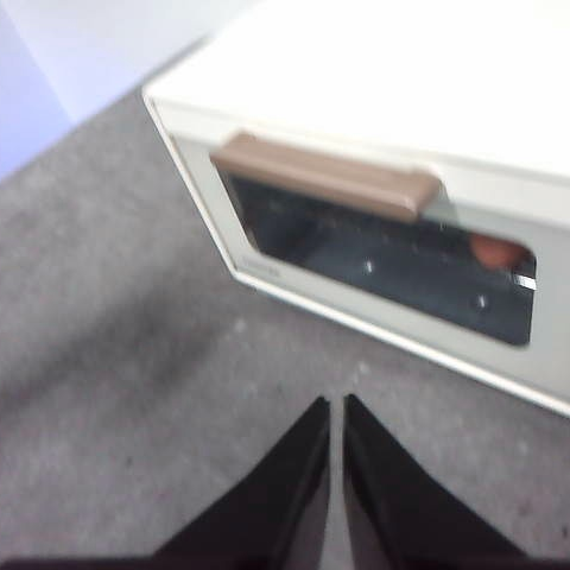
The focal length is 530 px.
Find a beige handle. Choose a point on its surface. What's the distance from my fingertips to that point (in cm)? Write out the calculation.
Where the fingertips would meet: at (337, 411), depth ≈ 12.3 cm
Beige handle: at (380, 190), depth ≈ 25.5 cm
Ahead = object depth − fingertip depth = 25.5 − 12.3 = 13.2 cm
Right of the fingertips ≈ 2.1 cm
Down from the fingertips ≈ -7.4 cm
Straight-line distance = √(ahead² + right² + down²) = √(13.2² + 2.1² + (-7.4)²) = 15.3 cm
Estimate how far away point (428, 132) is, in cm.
25.7
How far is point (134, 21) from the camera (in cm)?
103.0
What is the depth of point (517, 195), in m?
0.239
